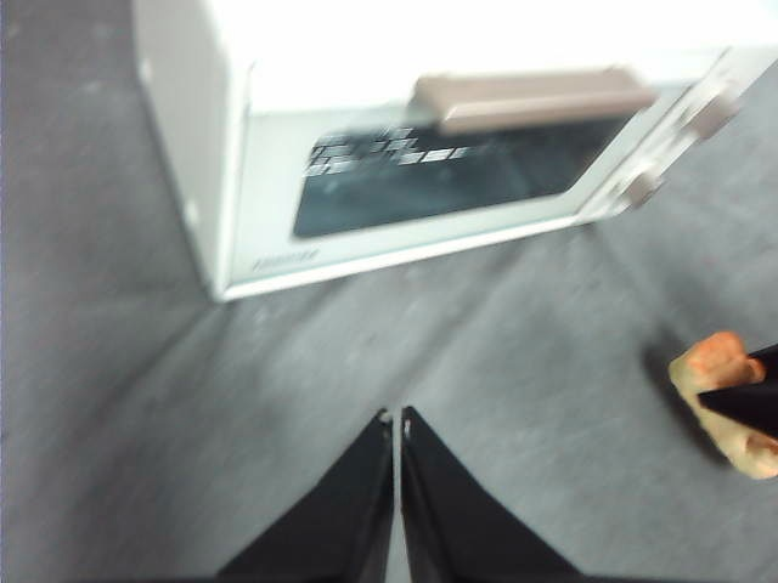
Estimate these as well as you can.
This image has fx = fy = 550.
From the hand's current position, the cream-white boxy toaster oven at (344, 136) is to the left.
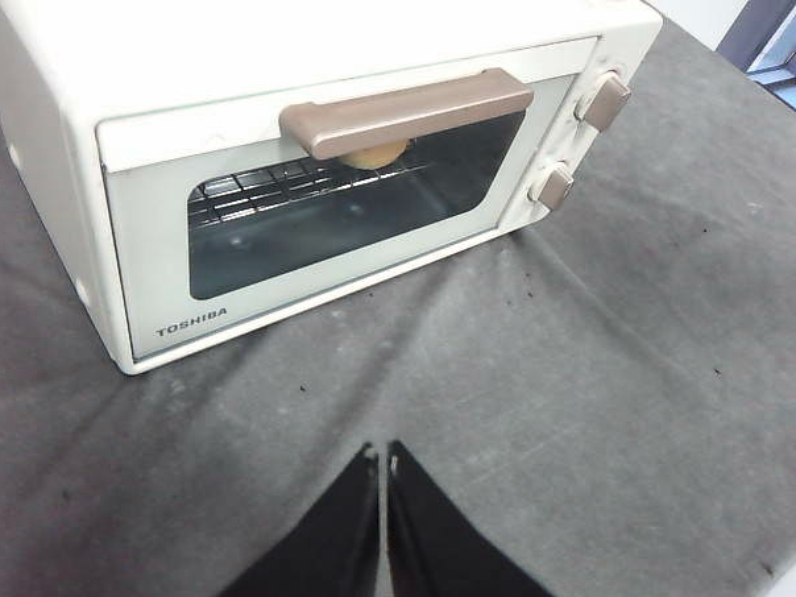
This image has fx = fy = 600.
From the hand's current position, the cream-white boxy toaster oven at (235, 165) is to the left.
